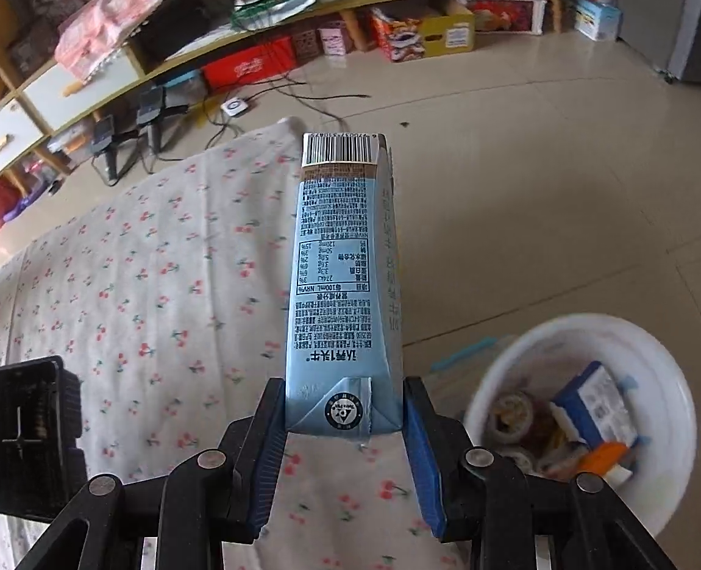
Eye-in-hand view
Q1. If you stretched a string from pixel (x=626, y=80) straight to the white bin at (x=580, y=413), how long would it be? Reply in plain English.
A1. The straight-line distance between pixel (x=626, y=80) and the white bin at (x=580, y=413) is 118.4 cm.

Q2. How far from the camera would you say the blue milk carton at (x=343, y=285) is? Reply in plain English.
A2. The blue milk carton at (x=343, y=285) has a depth from the camera of 11.4 cm.

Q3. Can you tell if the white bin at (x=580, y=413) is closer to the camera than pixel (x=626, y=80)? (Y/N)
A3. Y

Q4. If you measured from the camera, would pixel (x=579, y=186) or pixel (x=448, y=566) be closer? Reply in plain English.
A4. Weighing pixel (x=579, y=186) against pixel (x=448, y=566) for camera distance, the nearer is pixel (x=448, y=566).

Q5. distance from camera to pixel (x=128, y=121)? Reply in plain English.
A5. Measured from the camera, pixel (x=128, y=121) is 92.8 cm away.

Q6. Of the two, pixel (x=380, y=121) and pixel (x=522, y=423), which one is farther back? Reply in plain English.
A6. In this photo, of pixel (x=380, y=121) and pixel (x=522, y=423), the more distant one is pixel (x=380, y=121).

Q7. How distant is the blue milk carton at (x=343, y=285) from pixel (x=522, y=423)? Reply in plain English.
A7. The vector from pixel (x=522, y=423) to the blue milk carton at (x=343, y=285) has a length of 25.1 cm.

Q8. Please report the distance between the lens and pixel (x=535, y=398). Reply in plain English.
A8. In this image, the depth of pixel (x=535, y=398) is roughly 29.6 cm.

